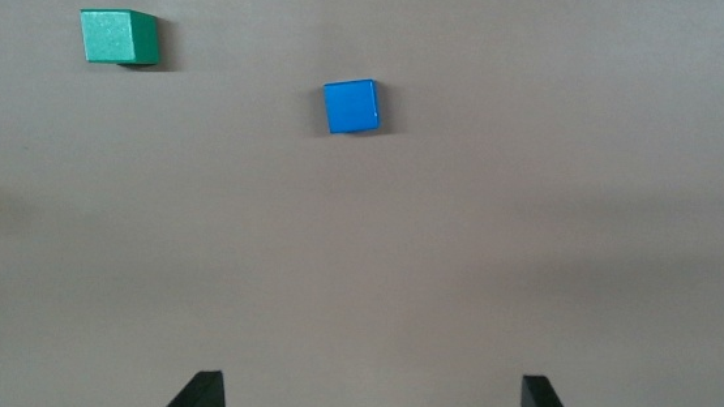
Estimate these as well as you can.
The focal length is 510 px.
| the green block at pixel x=119, y=34 distance from lens (centimetres) | 48 |
| the blue block at pixel x=352, y=105 width (centimetres) | 5 |
| the blue block at pixel x=352, y=105 observed depth (centimetres) | 51 |
